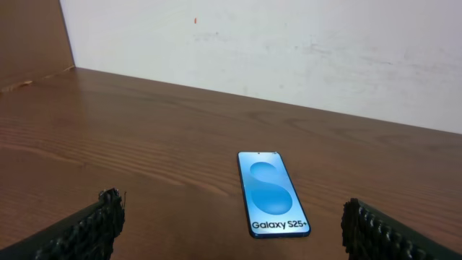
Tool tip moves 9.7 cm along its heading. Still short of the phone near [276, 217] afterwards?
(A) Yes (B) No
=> (A)
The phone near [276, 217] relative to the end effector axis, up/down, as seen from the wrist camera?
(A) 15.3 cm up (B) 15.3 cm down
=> (B)
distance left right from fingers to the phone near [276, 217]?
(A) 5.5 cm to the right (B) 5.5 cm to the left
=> (A)
